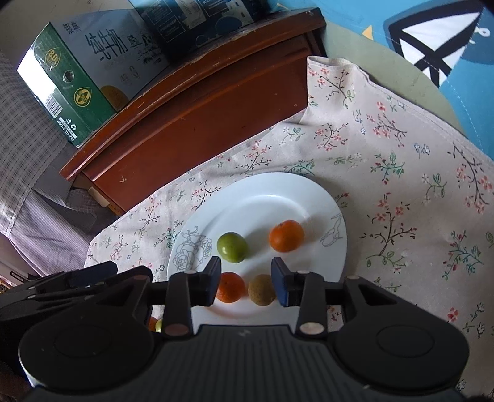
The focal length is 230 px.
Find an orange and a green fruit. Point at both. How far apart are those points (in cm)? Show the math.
Orange: pixel (287, 235), depth ≈ 20.3 cm
Green fruit: pixel (232, 247), depth ≈ 22.3 cm
Difference across the image ≈ 5.2 cm
Depth difference = 22.3 − 20.3 = 2.0 cm
Distance = √(difference across the image² + depth difference²) = √(5.2² + 2.0²) = 5.6 cm
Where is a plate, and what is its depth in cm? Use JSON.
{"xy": [256, 203], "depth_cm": 27.6}
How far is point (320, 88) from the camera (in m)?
0.26
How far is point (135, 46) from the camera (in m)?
0.34
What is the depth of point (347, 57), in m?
0.22
